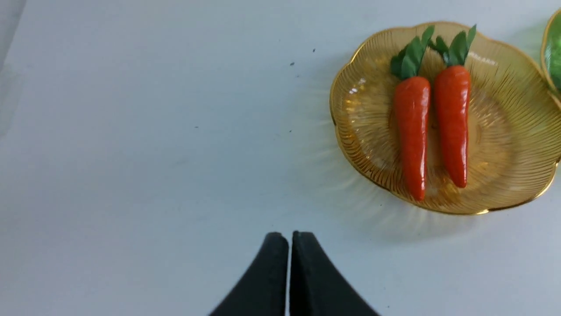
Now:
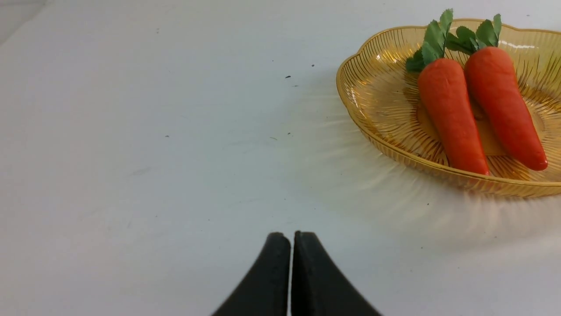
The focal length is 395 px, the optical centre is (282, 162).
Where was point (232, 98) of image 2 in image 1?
[244, 88]
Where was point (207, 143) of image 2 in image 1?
[226, 139]
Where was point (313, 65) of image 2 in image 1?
[313, 49]
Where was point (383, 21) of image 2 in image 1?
out of view
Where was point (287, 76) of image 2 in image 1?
[291, 63]
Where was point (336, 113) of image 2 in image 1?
[327, 111]
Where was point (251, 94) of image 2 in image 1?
[260, 84]
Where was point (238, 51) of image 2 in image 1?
[248, 25]
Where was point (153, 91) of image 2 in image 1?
[179, 77]
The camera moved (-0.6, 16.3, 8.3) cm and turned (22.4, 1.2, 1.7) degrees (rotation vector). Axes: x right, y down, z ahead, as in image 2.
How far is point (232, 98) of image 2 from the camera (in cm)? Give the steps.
Same point in image 1: (244, 88)
Lens distortion: small
Without the rotation = (244, 88) rotated by (-22.4, -1.2, -1.7) degrees = (235, 246)
Shift in y = 246 - 98 = 148 px
Pixels from centre = 246 - 162 = 84 px
Depth = (focal length * move down - pixels from centre * move ahead) / shift = (395 * 16.3 - 84 * 8.3) / 148 = (6438.5 - 697.2) / 148 = 5741.3 / 148 = 38.8 cm
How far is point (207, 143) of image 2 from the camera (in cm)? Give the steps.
Same point in image 1: (226, 139)
Lens distortion: small
Without the rotation = (226, 139) rotated by (-22.4, -1.2, -1.7) degrees = (216, 301)
Shift in y = 301 - 143 = 158 px
Pixels from centre = 301 - 162 = 139 px
Depth = (focal length * move down - pixels from centre * move ahead) / shift = (395 * 16.3 - 139 * 8.3) / 158 = (6438.5 - 1153.7) / 158 = 5284.8 / 158 = 33.4 cm
